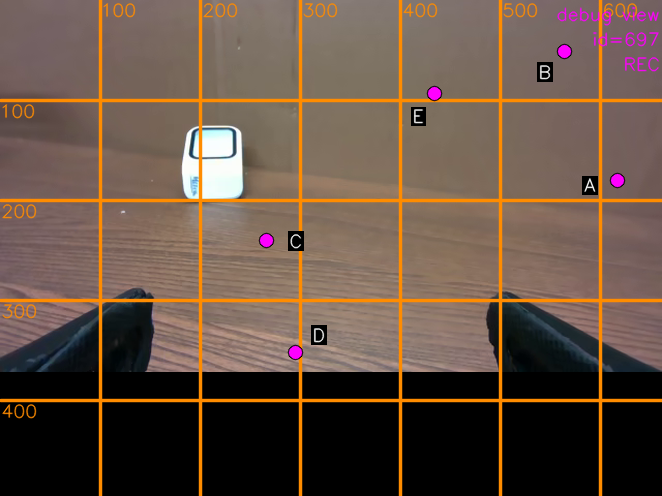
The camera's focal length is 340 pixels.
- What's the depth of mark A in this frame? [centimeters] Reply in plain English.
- Maybe 55.7 centimeters.
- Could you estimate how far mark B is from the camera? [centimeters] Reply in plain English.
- Close to 49.9 centimeters.
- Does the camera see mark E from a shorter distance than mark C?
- no
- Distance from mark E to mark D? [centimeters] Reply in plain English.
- 44.9 centimeters
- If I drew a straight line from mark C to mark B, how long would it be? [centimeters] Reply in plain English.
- Estimated: 51.9 centimeters.
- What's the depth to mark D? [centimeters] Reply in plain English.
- I'd estimate 29.4 centimeters.
